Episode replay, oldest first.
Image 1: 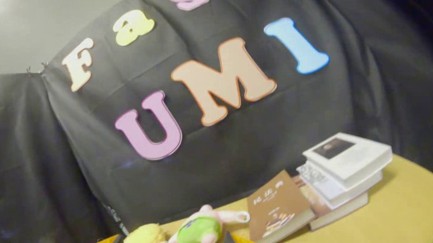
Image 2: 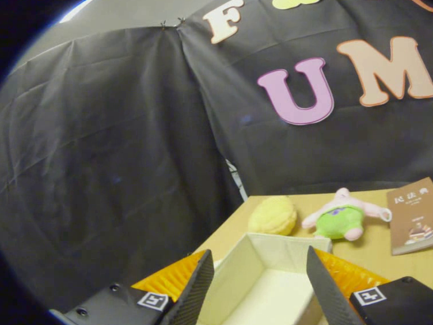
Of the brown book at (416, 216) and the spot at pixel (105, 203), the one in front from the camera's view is the brown book at (416, 216).
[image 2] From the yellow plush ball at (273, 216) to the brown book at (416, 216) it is 43.8 centimeters.
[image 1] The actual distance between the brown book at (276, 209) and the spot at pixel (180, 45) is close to 83.8 centimeters.
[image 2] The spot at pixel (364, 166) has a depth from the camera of 60.5 centimeters.
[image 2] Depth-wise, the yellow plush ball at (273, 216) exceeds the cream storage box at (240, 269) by 19.6 centimeters.
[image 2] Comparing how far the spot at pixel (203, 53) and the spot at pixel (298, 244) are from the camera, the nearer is the spot at pixel (298, 244).
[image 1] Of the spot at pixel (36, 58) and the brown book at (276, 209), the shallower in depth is the brown book at (276, 209).
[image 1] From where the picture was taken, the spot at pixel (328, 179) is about 45.3 centimeters away.
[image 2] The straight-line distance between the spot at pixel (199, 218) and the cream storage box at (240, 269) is 58.2 centimeters.
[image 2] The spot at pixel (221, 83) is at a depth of 93.3 centimeters.
